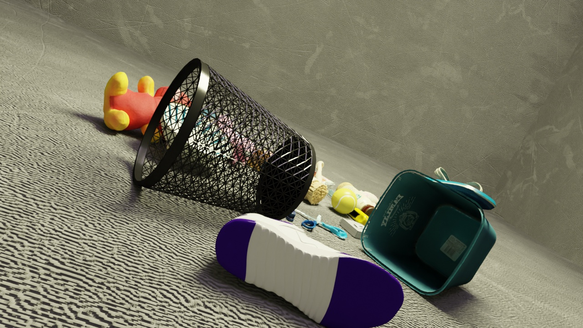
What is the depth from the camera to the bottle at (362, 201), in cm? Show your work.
Edge pixels: (339, 184), (374, 208)
Physical size across the line of sight ≈ 11.5 cm
Size in the image = sqrt((374 - 339)^2 + (208 - 184)^2) = 42 px
Focal length ≈ 420 px
Depth = focal length * physical size / size in the image = 420 * 11.5 / 42 = 115.0 cm
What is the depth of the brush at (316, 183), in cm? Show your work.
Edge pixels: (323, 161), (309, 203)
Physical size across the line of sight ≈ 11.7 cm
Size in the image = sqrt((323 - 309)^2 + (203 - 161)^2) = 44 px
Depth = focal length * physical size / size in the image = 420 * 11.7 / 44 = 111.7 cm
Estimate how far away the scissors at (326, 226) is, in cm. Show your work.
Edge pixels: (297, 209), (344, 239)
Physical size across the line of sight ≈ 11.7 cm
Size in the image = sqrt((344 - 297)^2 + (239 - 209)^2) = 56 px
Depth = focal length * physical size / size in the image = 420 * 11.7 / 56 = 87.8 cm
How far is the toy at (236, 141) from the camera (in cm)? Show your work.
Edge pixels: (221, 114), (242, 165)
Physical size across the line of sight ≈ 14.0 cm
Size in the image = sqrt((242 - 221)^2 + (165 - 114)^2) = 55 px
Depth = focal length * physical size / size in the image = 420 * 14.0 / 55 = 106.9 cm
